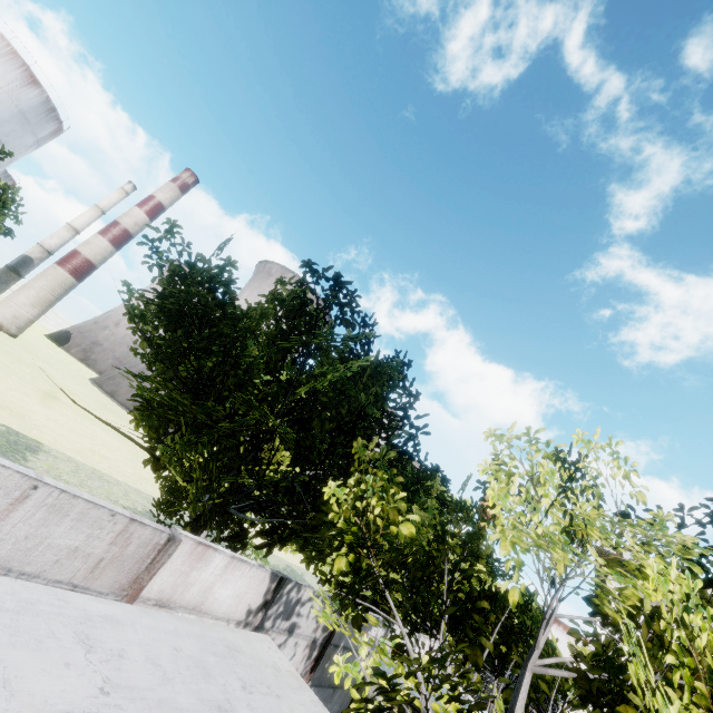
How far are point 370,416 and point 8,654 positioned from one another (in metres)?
8.50

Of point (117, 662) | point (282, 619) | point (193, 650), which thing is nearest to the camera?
point (117, 662)

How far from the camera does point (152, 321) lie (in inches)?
272

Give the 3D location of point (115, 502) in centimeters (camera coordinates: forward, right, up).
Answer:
(1748, -1183, -718)

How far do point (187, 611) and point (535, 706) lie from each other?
19.4 ft

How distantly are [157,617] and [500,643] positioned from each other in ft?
19.0

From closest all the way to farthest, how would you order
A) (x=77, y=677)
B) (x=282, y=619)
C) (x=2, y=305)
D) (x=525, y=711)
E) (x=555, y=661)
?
(x=77, y=677)
(x=555, y=661)
(x=525, y=711)
(x=282, y=619)
(x=2, y=305)

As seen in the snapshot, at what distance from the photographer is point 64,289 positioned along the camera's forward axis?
53688mm

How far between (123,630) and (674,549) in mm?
5337

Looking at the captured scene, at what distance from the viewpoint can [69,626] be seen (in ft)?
8.56

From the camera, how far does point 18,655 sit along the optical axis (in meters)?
2.13

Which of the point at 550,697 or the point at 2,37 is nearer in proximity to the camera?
the point at 550,697

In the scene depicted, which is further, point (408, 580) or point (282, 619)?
point (408, 580)

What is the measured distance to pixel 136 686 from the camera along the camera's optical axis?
8.23 ft

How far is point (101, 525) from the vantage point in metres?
4.39

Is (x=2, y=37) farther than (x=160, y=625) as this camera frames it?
Yes

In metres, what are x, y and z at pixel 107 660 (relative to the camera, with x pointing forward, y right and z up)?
(2.56, -1.79, -2.18)

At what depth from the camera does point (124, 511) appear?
182 inches

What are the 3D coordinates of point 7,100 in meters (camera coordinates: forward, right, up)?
(59.25, -58.05, 42.49)

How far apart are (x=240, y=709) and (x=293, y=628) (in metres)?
5.45

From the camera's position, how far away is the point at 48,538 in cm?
403

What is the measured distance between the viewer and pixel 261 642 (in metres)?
4.45

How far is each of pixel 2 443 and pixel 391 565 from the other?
18477 millimetres
